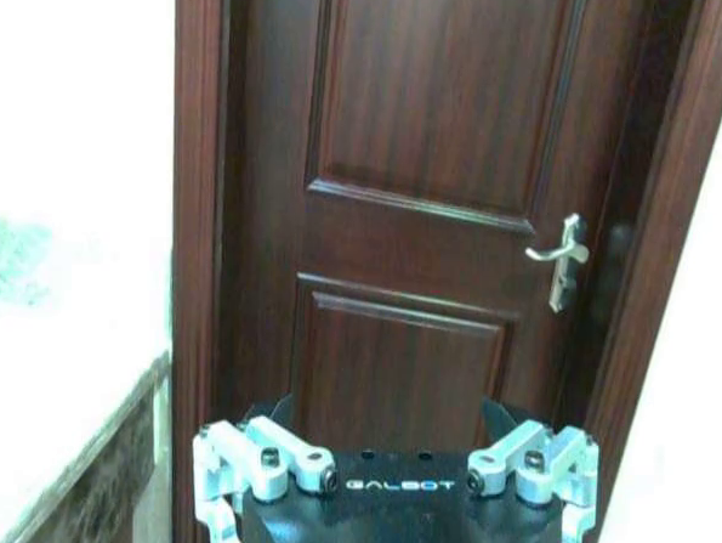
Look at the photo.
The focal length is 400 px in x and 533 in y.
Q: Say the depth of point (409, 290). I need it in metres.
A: It's roughly 0.781 metres from the lens.
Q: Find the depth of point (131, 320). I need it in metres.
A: Point (131, 320) sits about 0.710 metres away.
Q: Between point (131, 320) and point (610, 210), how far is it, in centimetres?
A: Estimated: 88.7 centimetres.
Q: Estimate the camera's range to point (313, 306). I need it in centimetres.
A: 78.6 centimetres from the camera.
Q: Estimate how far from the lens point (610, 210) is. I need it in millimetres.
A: That's 719 millimetres.
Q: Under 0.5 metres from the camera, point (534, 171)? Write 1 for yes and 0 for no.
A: 0
